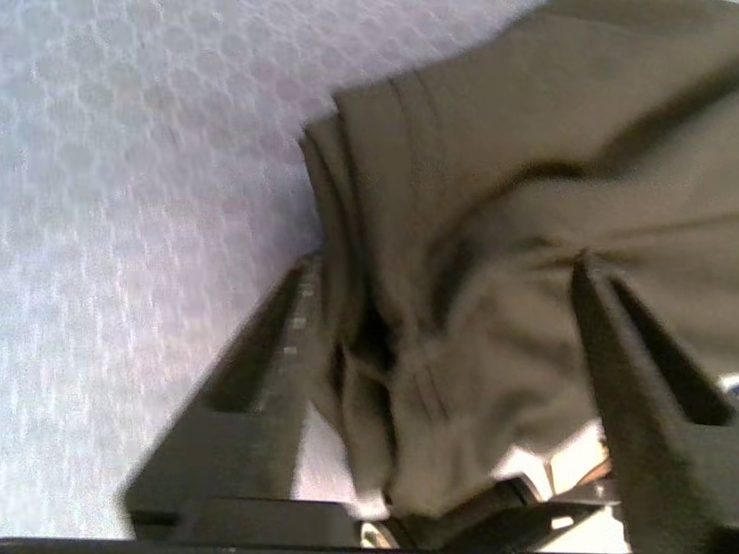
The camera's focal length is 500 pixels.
### How much distance separates the camera from the garment at <609, 115>? Round it.
The distance between the lens and the garment at <609, 115> is 0.15 meters.

### What's the as-the-crow-flies distance from pixel <200, 258> to the garment at <609, 115>? Round it.
The Euclidean distance from pixel <200, 258> to the garment at <609, 115> measures 0.13 meters.

### How far is pixel <88, 148> from where the picture was taken? Round it.
From the viewpoint of this photo, pixel <88, 148> is 0.12 meters away.

### In this picture, how far from the camera is pixel <113, 263>? Round it.
Pixel <113, 263> lies at roughly 0.13 meters from the camera.

### Camera-to-pixel <87, 504> range? Round it.
Pixel <87, 504> sits 0.14 meters from the camera.

### depth of pixel <200, 258>
Round it.
Relative to the camera, pixel <200, 258> sits at a depth of 0.14 meters.

### For this image, determine the depth of pixel <115, 78>. Round it.
Pixel <115, 78> has a depth from the camera of 0.12 meters.

